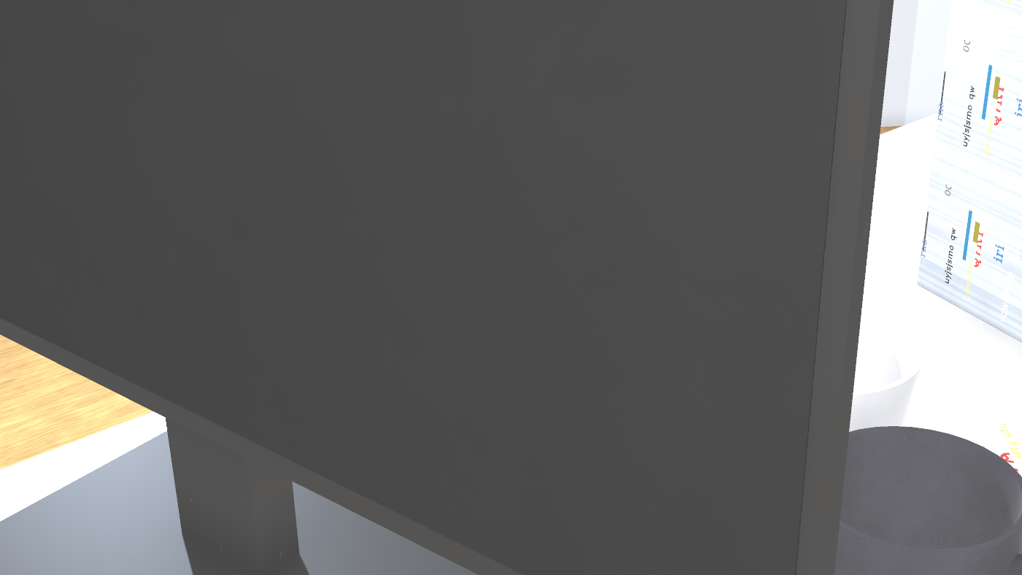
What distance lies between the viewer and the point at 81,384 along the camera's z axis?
95.98 inches

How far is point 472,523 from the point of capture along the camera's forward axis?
55.1cm

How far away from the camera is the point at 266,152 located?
0.548 metres

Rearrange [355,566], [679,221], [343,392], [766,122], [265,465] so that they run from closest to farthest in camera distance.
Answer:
[766,122], [679,221], [343,392], [265,465], [355,566]

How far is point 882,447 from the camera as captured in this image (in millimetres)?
645

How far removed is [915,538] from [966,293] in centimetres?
29.7

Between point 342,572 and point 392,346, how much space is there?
0.607ft

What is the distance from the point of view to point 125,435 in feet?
2.671

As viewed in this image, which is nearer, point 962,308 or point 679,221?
point 679,221

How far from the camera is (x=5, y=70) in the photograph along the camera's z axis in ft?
2.108

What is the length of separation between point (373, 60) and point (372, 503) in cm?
18.7

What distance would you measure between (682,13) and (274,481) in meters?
0.347

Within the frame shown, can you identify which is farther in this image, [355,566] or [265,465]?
[355,566]

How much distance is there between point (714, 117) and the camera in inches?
16.33

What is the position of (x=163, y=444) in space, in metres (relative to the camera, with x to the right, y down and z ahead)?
(-0.184, 0.083, 0.787)

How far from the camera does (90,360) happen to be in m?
0.689

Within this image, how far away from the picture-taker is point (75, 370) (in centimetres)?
70.2

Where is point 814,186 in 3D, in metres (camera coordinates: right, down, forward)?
(0.082, -0.027, 0.402)

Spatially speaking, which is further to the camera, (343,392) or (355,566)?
(355,566)

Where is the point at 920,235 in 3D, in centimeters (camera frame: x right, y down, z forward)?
(28.3, -3.6, 102.6)

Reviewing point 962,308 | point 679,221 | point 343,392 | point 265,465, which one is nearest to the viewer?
point 679,221

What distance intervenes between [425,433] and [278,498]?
15.5 cm

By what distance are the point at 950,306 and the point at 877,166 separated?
23.0 cm
